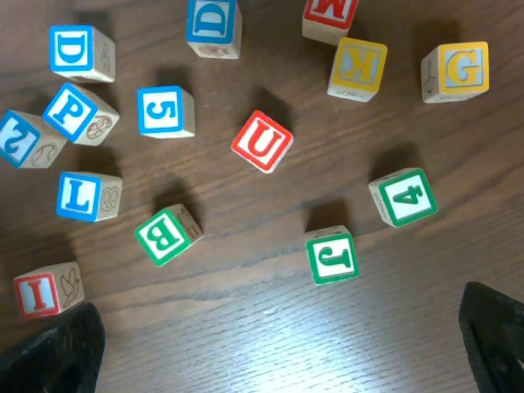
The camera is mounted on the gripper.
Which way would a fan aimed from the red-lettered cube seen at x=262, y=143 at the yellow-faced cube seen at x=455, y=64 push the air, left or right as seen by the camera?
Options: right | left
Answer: right
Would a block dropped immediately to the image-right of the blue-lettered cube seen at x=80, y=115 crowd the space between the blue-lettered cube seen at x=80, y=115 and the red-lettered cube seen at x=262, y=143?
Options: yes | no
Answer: yes
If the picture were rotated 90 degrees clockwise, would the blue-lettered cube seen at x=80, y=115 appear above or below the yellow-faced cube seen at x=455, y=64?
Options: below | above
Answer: above
